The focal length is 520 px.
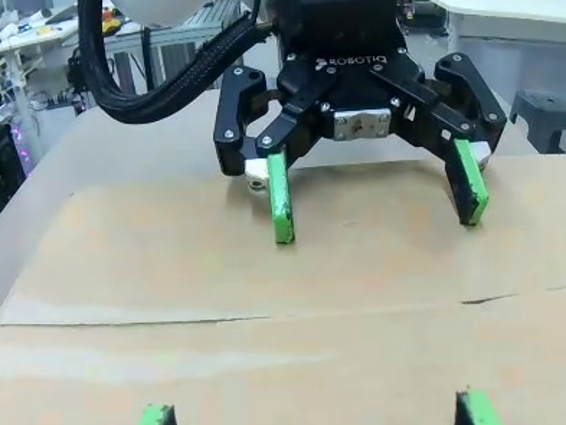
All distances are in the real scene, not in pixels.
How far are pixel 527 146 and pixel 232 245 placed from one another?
43.3cm

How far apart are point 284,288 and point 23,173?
2.125 m

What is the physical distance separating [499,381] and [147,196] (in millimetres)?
215

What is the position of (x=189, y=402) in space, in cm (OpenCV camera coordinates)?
(-3.2, 6.4, 16.7)

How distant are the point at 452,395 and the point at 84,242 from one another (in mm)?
197

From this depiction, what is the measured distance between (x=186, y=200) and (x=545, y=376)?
20.5 centimetres

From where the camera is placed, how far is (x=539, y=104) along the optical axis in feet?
5.795

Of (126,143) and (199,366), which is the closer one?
(199,366)

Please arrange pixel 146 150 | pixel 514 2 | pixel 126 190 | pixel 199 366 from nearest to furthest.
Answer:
pixel 199 366 < pixel 126 190 < pixel 146 150 < pixel 514 2

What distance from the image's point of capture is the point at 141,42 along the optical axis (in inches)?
71.23

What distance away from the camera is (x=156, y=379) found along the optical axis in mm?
178

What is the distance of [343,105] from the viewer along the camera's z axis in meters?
0.270

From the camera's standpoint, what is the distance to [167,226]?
267 mm

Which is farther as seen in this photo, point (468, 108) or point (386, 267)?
point (468, 108)

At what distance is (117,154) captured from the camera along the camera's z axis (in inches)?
23.60

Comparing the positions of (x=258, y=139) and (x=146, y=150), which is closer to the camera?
(x=258, y=139)

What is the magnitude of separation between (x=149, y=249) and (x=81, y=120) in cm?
54.3

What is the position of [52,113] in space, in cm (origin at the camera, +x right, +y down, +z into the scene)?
(-95.3, -42.8, 200.2)

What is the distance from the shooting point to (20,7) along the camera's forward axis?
4.393 meters

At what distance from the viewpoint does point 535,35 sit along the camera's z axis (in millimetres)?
1254

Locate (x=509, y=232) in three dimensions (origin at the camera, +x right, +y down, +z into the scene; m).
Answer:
(0.109, 0.008, 0.236)

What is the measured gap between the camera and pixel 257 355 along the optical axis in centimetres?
18.5

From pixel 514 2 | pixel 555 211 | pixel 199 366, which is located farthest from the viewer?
pixel 514 2
